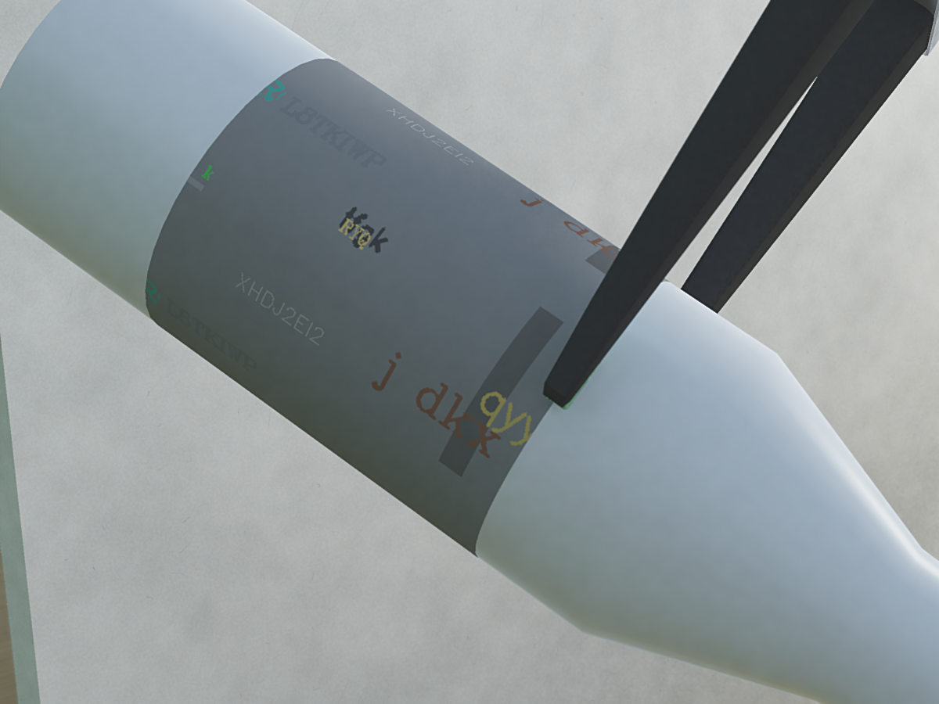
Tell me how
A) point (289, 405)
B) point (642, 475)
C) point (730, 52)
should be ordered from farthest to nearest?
point (730, 52) > point (289, 405) > point (642, 475)

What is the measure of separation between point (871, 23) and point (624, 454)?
118mm

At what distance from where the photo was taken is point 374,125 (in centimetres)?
31.9

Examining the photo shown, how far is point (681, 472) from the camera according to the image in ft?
0.957

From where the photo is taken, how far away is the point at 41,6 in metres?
0.560

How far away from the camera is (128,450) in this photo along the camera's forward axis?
0.609 meters

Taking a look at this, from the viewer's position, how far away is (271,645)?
0.660m

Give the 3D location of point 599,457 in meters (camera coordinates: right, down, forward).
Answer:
(0.021, 0.017, 0.294)

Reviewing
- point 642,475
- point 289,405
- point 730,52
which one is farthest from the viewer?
point 730,52

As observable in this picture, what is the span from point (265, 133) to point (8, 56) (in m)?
0.271

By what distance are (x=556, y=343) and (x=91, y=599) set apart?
1.159ft

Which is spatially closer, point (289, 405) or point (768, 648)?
point (768, 648)

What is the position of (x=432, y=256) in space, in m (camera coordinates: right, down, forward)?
(-0.006, -0.016, 0.305)

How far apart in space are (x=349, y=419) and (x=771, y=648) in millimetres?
81

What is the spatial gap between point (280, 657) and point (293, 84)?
381mm

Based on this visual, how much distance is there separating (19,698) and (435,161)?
37.3cm

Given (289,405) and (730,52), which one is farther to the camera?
(730,52)

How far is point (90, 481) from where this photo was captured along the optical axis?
1.976 ft

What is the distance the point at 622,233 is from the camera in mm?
725

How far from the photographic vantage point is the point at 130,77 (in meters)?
0.318

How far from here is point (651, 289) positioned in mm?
289

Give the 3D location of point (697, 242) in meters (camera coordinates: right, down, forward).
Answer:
(0.095, -0.045, 0.752)

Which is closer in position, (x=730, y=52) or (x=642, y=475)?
(x=642, y=475)
